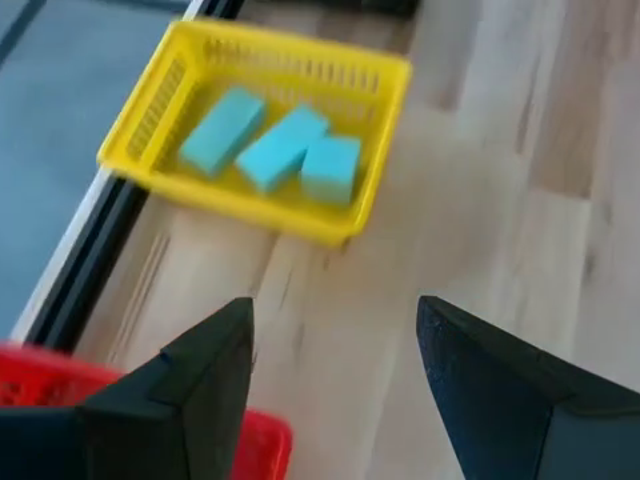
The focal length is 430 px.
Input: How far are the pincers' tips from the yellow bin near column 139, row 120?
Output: 0.207 m
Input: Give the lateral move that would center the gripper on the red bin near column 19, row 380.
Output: left 0.158 m
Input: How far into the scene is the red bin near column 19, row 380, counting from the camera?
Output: 0.223 m
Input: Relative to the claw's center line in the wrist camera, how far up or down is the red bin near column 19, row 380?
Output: down 0.088 m
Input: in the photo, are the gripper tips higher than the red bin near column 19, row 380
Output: yes
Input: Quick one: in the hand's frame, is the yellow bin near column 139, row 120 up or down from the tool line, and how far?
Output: up 0.037 m
